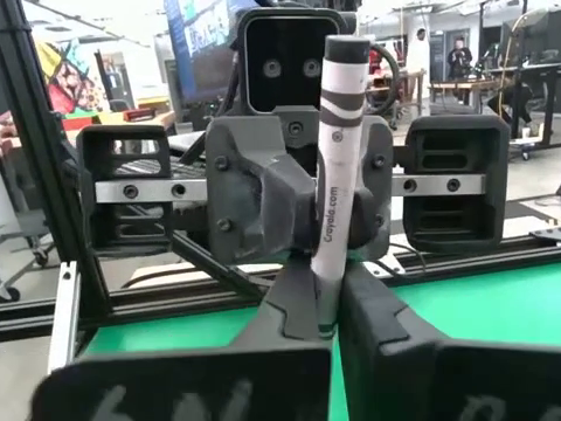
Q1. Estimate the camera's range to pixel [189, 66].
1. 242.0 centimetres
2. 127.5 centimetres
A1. 2

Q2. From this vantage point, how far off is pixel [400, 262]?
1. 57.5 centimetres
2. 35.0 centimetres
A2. 1

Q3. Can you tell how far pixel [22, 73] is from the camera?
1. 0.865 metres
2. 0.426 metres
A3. 2

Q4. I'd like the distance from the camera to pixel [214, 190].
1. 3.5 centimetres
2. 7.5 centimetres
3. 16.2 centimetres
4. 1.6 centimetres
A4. 3

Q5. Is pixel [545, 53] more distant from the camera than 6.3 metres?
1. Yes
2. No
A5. 2

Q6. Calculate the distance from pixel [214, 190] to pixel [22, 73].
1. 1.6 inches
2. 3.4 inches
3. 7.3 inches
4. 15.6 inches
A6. 4

